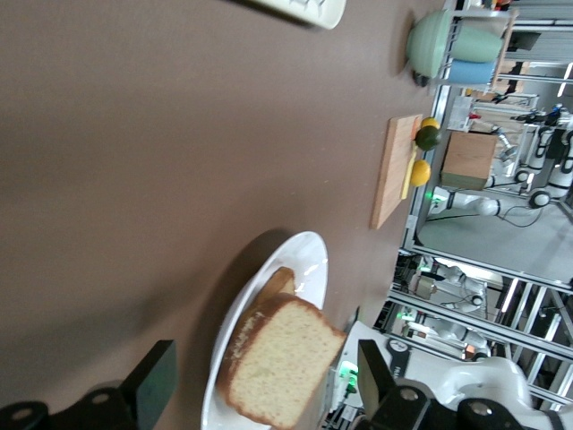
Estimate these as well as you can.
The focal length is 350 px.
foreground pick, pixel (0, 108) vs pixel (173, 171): pixel (0, 108)
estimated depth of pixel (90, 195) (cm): 15.9
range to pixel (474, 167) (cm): 265.1
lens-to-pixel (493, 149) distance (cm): 264.3
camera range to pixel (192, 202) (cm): 22.3
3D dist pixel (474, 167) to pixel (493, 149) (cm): 20.7
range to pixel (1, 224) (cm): 13.0
